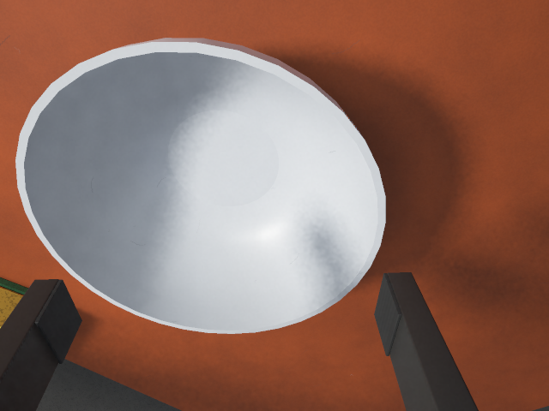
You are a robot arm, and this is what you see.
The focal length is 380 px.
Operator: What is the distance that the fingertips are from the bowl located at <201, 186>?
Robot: 10.4 cm.
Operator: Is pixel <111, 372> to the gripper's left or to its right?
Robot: Left.
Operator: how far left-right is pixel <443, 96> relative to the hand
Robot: 9.5 cm to the right.
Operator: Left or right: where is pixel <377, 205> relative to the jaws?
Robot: Right.
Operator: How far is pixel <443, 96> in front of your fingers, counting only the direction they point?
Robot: 9.3 cm.
